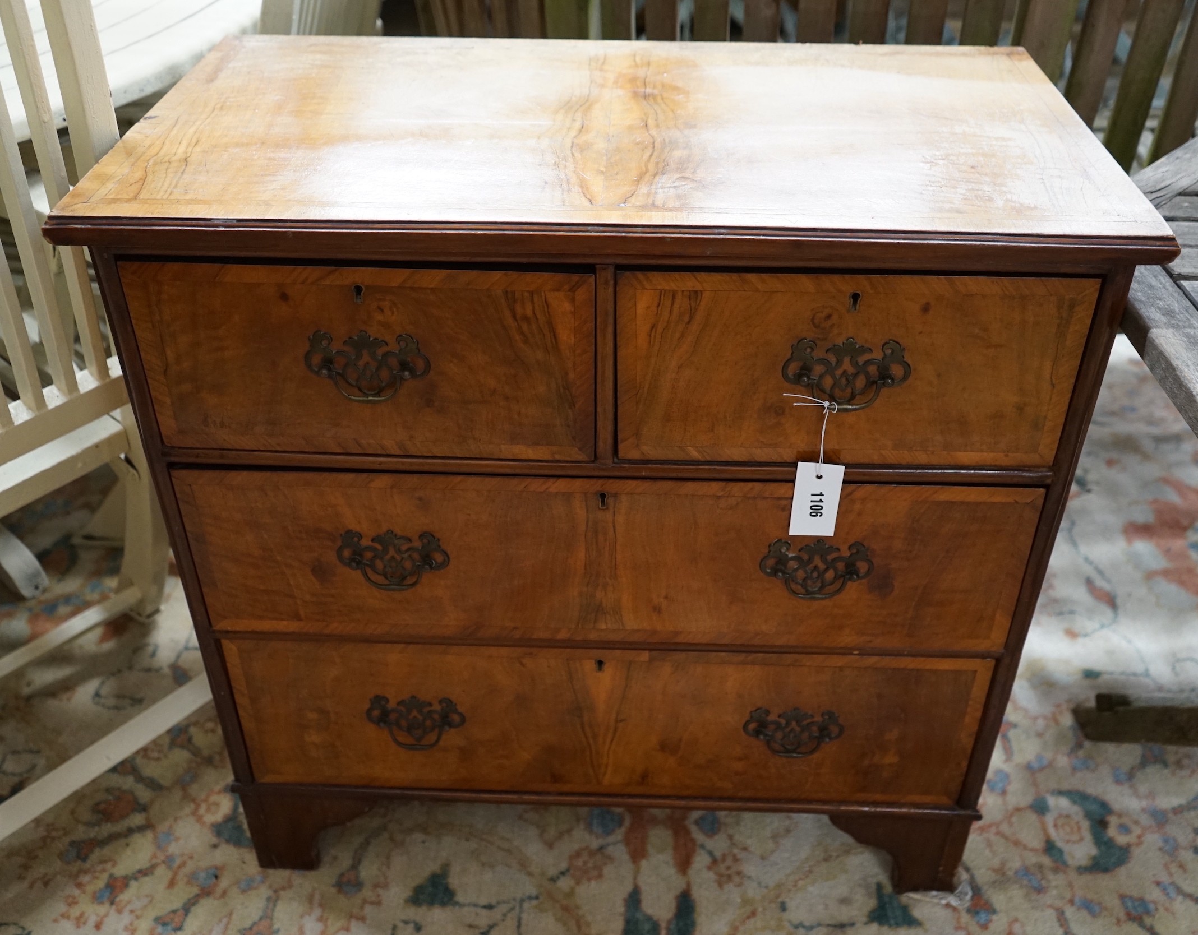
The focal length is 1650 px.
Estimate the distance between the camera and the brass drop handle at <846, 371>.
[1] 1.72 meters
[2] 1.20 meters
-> [2] 1.20 meters
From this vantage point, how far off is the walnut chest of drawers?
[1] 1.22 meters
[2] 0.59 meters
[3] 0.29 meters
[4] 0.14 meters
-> [1] 1.22 meters
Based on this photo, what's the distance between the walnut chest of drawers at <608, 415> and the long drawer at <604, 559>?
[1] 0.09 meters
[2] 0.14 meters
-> [2] 0.14 meters
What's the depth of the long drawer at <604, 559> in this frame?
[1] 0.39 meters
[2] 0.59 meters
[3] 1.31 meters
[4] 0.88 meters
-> [3] 1.31 meters
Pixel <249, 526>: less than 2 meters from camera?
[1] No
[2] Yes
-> [2] Yes
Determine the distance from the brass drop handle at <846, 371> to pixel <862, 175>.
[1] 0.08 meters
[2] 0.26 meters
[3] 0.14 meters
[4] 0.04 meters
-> [3] 0.14 meters
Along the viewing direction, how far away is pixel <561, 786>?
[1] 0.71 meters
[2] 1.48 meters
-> [2] 1.48 meters
